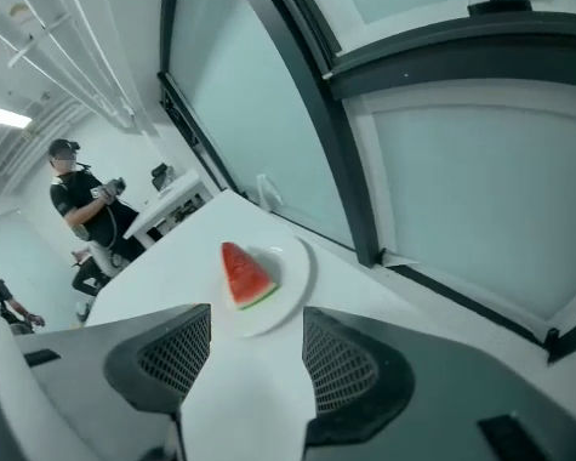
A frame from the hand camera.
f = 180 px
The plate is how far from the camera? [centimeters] 21.0 centimeters
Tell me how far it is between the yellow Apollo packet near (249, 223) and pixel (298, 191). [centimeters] This image doesn't seem to have a yellow Apollo packet in it.
